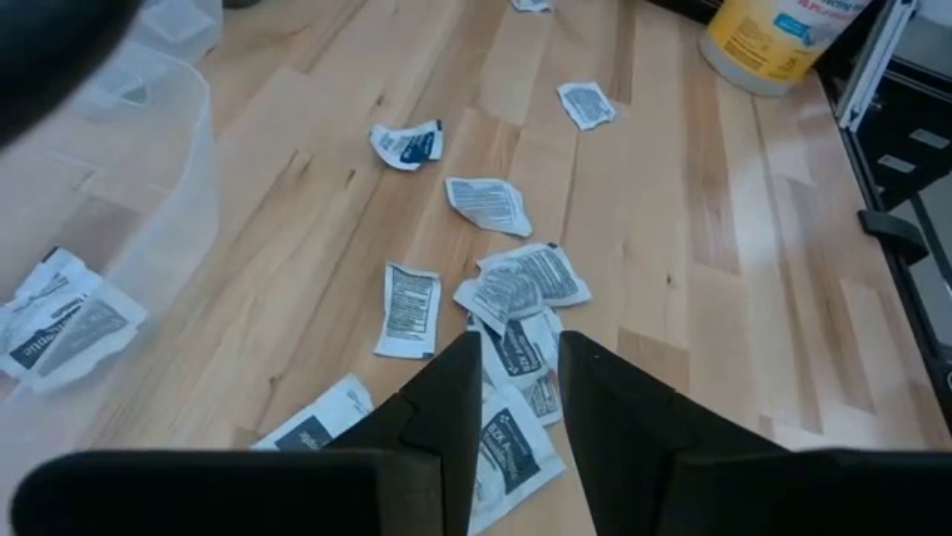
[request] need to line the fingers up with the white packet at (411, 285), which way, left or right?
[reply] left
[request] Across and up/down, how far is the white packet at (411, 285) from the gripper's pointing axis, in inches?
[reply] left: 1.8 and down: 1.5
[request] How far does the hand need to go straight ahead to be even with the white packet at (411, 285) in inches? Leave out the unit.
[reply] 5.6
